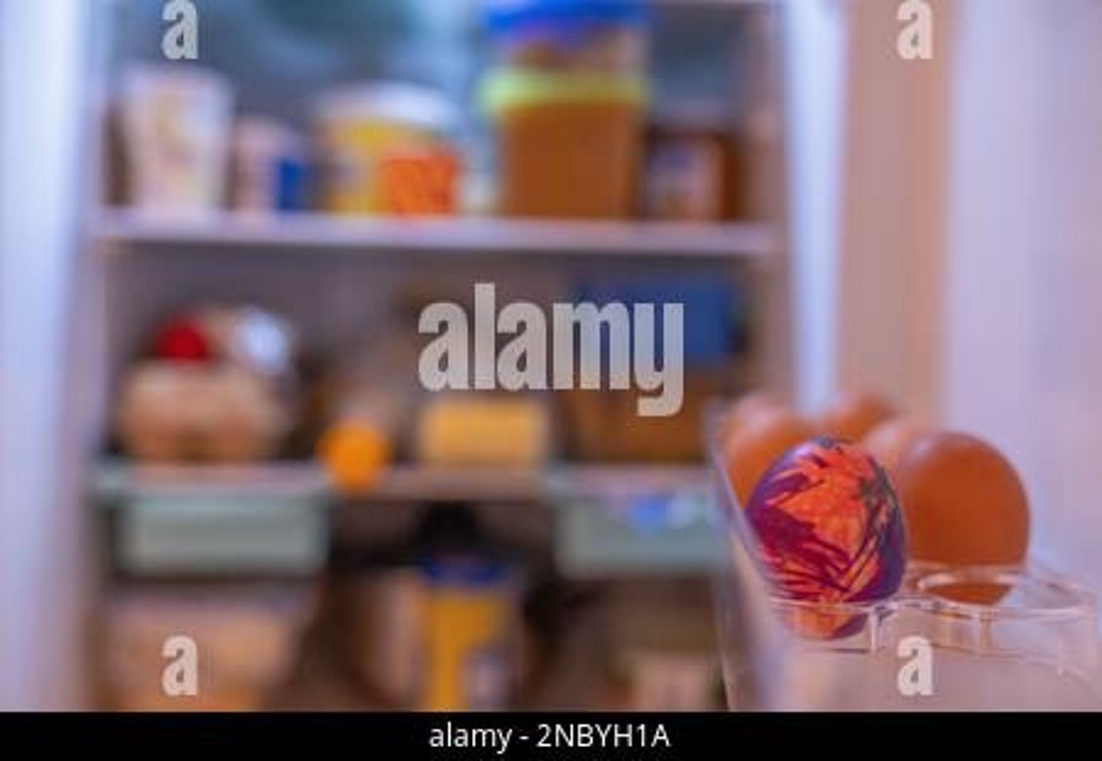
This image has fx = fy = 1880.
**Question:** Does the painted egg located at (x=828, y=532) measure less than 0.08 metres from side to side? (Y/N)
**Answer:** Y

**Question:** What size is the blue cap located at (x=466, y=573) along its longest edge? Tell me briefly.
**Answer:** 0.06 metres, roughly.

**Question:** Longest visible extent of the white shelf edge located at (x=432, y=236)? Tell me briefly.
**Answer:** Maybe 0.44 metres.

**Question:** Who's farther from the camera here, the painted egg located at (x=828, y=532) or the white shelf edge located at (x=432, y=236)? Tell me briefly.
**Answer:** The white shelf edge, by depth.

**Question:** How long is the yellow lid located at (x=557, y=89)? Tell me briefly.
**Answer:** Roughly 0.11 metres at its longest.

